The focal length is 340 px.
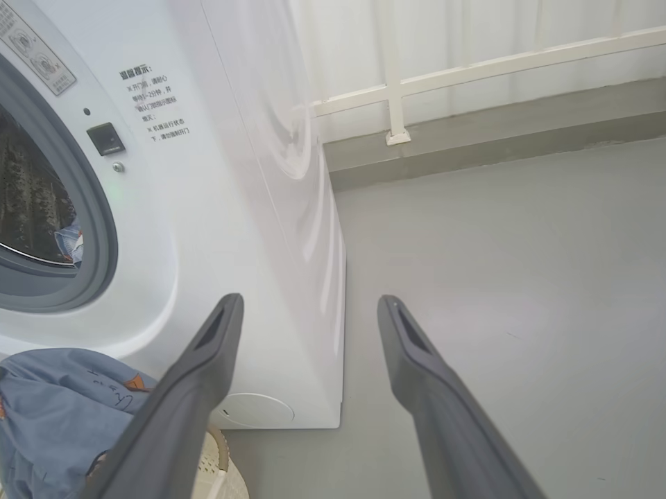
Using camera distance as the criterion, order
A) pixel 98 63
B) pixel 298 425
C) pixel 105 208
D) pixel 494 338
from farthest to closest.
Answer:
pixel 494 338, pixel 298 425, pixel 105 208, pixel 98 63

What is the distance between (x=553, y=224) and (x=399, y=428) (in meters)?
0.505

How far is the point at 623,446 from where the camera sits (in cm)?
39.8

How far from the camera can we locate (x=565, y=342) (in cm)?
51.2

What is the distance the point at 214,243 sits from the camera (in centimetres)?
26.4

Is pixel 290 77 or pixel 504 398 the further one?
pixel 504 398

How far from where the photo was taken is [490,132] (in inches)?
36.07

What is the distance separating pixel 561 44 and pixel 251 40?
905 mm

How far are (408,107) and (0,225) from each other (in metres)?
0.959

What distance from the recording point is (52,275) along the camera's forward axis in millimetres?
399

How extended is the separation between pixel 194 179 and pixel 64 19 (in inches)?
4.49

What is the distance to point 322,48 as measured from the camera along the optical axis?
0.834 metres

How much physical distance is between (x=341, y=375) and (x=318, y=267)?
0.182 m

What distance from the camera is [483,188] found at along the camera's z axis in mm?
840

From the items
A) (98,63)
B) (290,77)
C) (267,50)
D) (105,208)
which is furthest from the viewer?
(290,77)

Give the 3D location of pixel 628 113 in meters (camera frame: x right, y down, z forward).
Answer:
(0.699, -0.323, 0.836)

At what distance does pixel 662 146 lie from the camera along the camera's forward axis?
807 millimetres

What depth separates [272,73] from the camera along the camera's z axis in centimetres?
32.6

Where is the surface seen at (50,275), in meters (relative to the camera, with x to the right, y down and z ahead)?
(-0.366, 0.034, 0.399)

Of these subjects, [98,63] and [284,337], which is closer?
[98,63]

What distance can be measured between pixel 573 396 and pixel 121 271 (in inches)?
22.08

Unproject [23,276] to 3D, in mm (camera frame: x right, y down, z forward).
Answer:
(-394, 34, 386)
